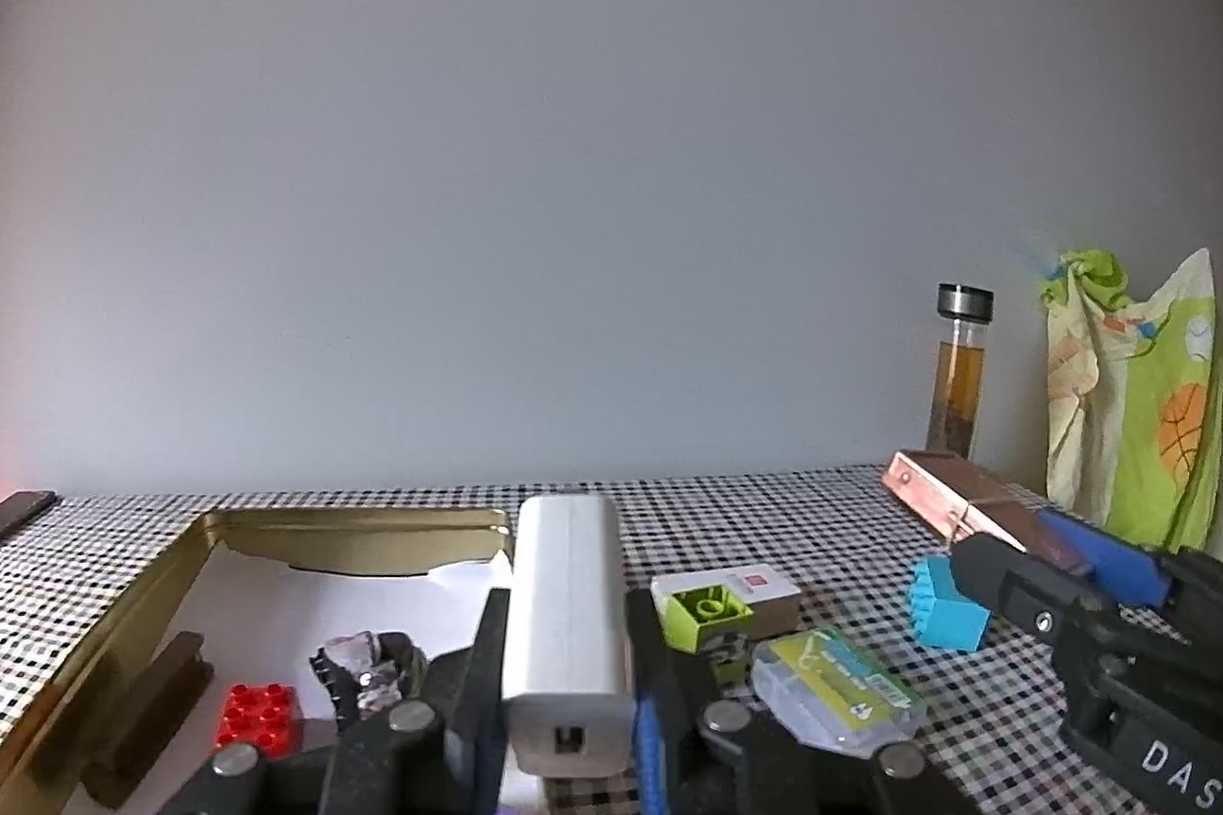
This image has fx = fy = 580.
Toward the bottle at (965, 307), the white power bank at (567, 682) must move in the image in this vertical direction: up.
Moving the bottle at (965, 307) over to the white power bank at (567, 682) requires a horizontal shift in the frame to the left.
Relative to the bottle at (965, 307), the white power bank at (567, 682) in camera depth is closer.
